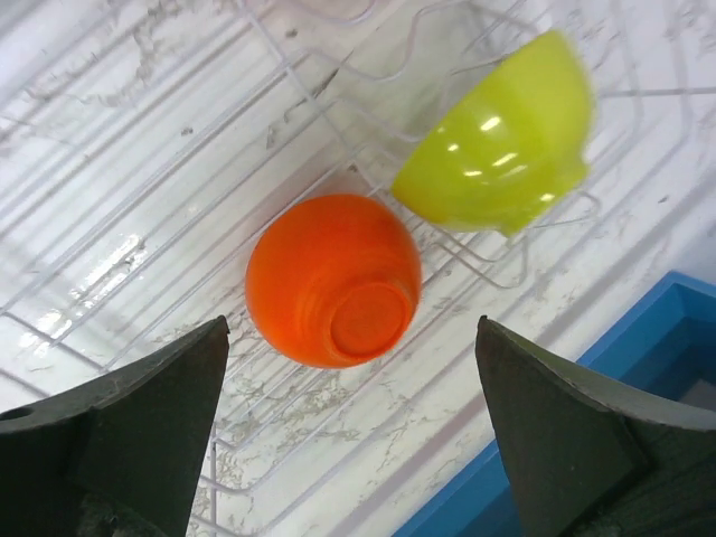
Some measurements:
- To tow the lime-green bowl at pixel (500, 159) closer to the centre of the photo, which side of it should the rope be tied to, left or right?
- Left.
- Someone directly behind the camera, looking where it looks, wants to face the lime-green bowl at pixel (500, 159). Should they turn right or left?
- Right.
